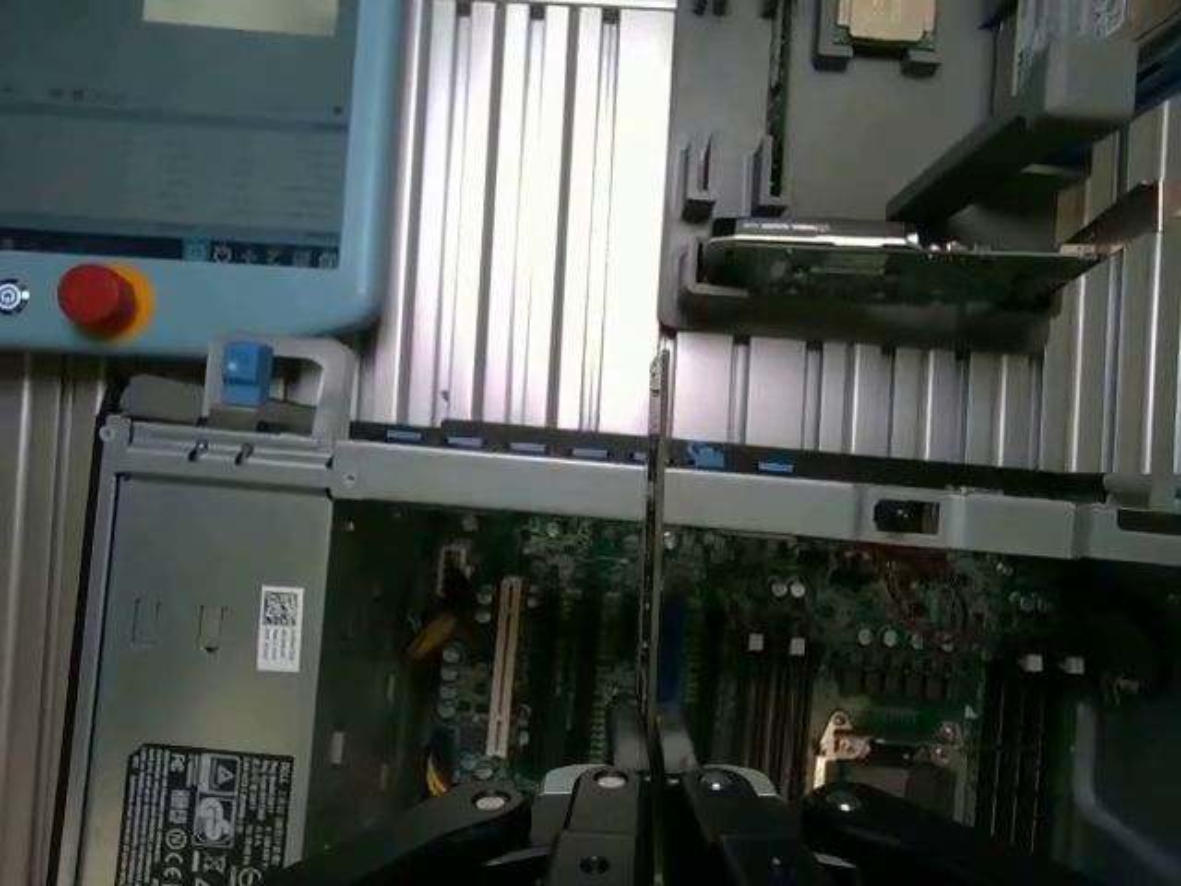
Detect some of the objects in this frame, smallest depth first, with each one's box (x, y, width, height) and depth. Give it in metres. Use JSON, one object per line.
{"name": "open metal computer chassis", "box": [57, 384, 1124, 502], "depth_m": 0.219}
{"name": "green computer motherboard", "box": [408, 511, 670, 323], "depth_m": 0.360}

